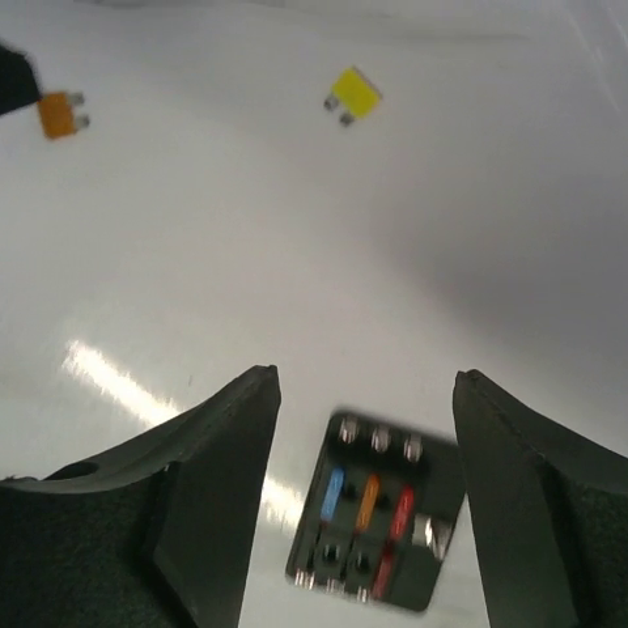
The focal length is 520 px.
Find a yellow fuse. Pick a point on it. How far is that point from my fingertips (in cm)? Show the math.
Where the fingertips would meet: pixel (355, 379), depth: about 14.9 cm
Yellow fuse: pixel (355, 97), depth: about 22.2 cm
Ahead = object depth - fingertip depth = 22.2 - 14.9 = 7.3 cm
Right of the fingertips: about -0.3 cm
Down from the fingertips: about -11.3 cm
Total distance = sqrt(ahead^2 + right^2 + down^2) = sqrt(7.3^2 + (-0.3)^2 + (-11.3)^2) = 13.5 cm
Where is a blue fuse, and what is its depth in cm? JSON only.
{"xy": [338, 476], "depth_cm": 23.5}
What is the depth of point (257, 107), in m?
0.223
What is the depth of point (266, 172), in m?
0.226
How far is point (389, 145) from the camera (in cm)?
22.4
